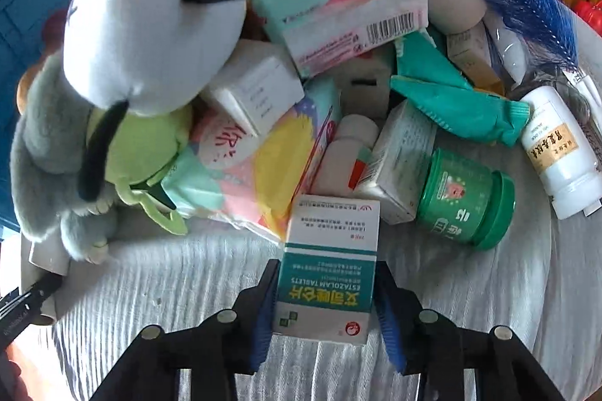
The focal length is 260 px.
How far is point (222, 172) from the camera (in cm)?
9.6
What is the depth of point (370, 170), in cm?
10.3
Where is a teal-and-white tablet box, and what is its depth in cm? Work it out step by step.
Location: (331, 257)
Endpoints: (282, 262), (374, 274)
Span in the image = √((374 - 282)² + (274 - 262)²) = 93 px
True span ≈ 3.5 cm
Distance from the camera = focal length · true span / span in the image = 260 · 3.5 / 93 = 9.8 cm
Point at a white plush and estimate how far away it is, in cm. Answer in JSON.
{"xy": [143, 38], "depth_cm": 4.7}
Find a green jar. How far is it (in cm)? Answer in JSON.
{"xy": [464, 198], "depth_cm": 9.6}
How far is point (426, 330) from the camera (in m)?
0.068
